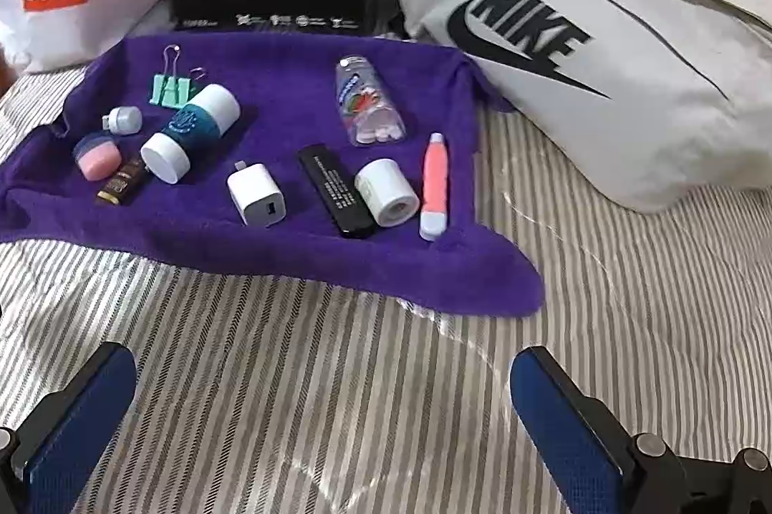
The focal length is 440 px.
Q1. An instruction says 'move ___ from the white roll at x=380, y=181 to reach the white charger' in the camera's view. Which word would make it wrong, right or left?
A1. right

Q2. If sunlight bounced off a mirror at the white charger and landed on the white roll, which way in the frame would the reflected light travel, right or left?
A2. right

